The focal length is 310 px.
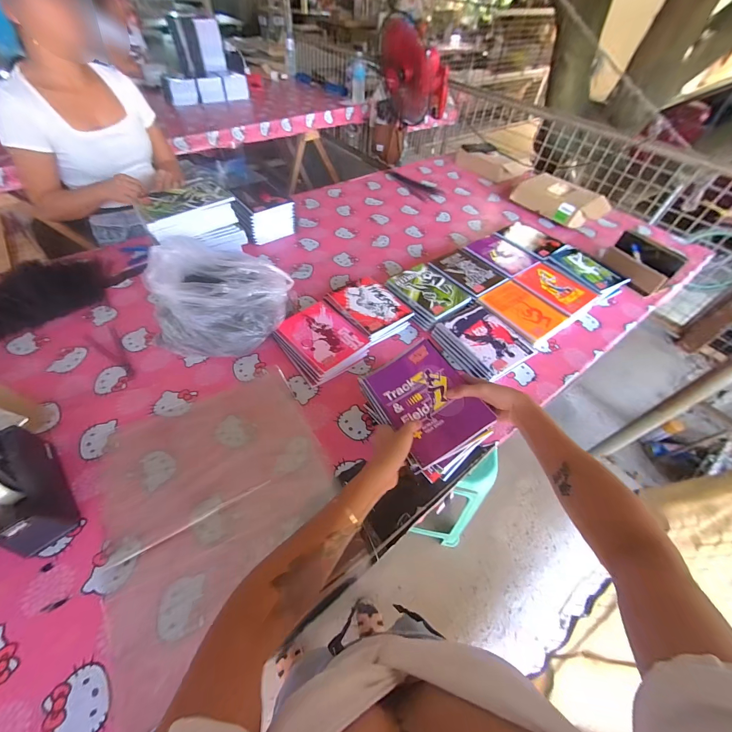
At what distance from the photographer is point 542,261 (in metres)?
1.05

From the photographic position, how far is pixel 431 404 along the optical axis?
0.55 m

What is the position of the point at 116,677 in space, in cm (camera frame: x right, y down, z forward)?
(-35.3, 44.1, 44.2)

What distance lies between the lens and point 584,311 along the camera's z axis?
0.95 m

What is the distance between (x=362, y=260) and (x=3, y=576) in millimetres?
1077

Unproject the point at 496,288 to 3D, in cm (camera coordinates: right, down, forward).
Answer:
(39.2, -23.2, 94.0)

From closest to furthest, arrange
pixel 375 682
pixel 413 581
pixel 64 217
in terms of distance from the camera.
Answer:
1. pixel 375 682
2. pixel 64 217
3. pixel 413 581

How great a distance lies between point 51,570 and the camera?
1.685ft

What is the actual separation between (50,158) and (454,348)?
1.31 meters

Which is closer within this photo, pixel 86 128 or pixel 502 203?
pixel 86 128

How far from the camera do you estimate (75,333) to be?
820 millimetres

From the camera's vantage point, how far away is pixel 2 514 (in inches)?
19.36

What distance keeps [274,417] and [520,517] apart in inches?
52.96

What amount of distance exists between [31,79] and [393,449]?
137.3 cm

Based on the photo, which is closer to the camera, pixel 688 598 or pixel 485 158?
pixel 688 598

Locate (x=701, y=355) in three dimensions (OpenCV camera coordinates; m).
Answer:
(1.585, -0.049, 1.475)

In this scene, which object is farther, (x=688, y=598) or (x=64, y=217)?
(x=64, y=217)

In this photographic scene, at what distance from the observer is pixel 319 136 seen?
231.6 cm

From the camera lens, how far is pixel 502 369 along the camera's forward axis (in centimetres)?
74.5

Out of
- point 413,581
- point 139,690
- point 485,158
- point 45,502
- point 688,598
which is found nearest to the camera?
point 688,598

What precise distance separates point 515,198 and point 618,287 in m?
0.64

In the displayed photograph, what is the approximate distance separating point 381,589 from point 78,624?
3.530 ft

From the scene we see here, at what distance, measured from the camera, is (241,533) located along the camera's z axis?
0.56 meters
